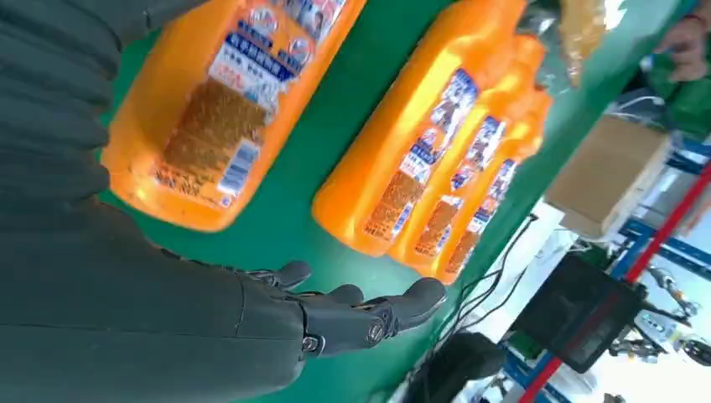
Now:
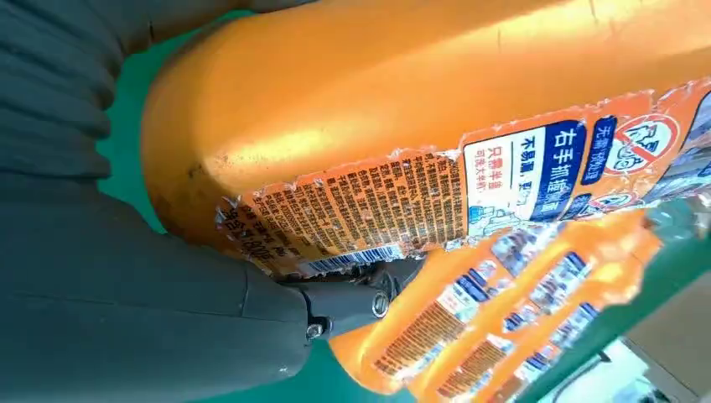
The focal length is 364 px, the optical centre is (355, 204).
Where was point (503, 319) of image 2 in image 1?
[450, 180]
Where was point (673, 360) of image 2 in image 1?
[580, 202]
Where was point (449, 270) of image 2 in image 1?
[403, 141]
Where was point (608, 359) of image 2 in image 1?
[536, 218]
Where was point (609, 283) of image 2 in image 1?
[521, 139]
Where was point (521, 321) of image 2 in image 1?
[464, 179]
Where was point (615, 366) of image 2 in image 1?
[541, 222]
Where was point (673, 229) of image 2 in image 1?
[558, 87]
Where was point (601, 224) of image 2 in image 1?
[507, 89]
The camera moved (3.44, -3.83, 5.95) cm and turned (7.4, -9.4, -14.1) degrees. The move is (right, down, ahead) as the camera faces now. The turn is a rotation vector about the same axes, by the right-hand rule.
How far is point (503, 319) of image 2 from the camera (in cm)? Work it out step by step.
In image 1: (450, 180)
Lens distortion: small
Without the rotation = (450, 180) rotated by (-7.4, 9.4, 14.1) degrees = (515, 260)
Disparity in y = 260 - 319 = -59 px
Pixels from centre = 260 - 204 = 56 px
Depth = (focal length * move down - pixels from centre * move ahead) / disparity = (364 * (-3.83) - 56 * 5.95) / (-59) = (-1394.12 - 333.2) / (-59) = -1727.32 / (-59) = 29.3 cm
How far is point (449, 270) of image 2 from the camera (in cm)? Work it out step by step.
In image 1: (403, 141)
Lens distortion: small
Without the rotation = (403, 141) rotated by (-7.4, 9.4, 14.1) degrees = (473, 208)
Disparity in y = 208 - 270 = -62 px
Pixels from centre = 208 - 204 = 4 px
Depth = (focal length * move down - pixels from centre * move ahead) / disparity = (364 * (-3.83) - 4 * 5.95) / (-62) = (-1394.12 - 23.8) / (-62) = -1417.92 / (-62) = 22.9 cm
